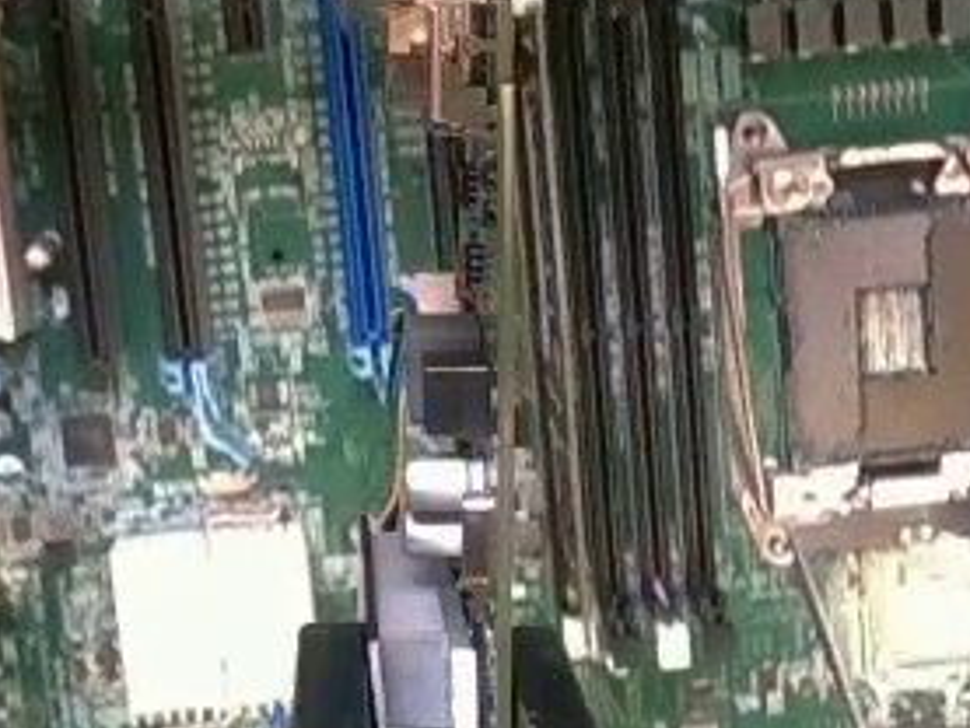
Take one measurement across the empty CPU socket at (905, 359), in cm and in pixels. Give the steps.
Real span: about 8.1 cm
Edge pixels: (890, 149), (916, 512)
Apparent span = sqrt((916 - 890)^2 + (512 - 149)^2) = 364 px
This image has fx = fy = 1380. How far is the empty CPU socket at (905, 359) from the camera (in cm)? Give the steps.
Distance = focal length * real span / apparent span = 1380 * 8.1 / 364 = 30.7 cm
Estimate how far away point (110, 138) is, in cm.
30.6
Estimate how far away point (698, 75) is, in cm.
30.1
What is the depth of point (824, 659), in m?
0.315
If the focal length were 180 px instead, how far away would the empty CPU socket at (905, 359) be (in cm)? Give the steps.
Distance = focal length * real span / apparent span = 180 * 8.1 / 364 = 4.0 cm
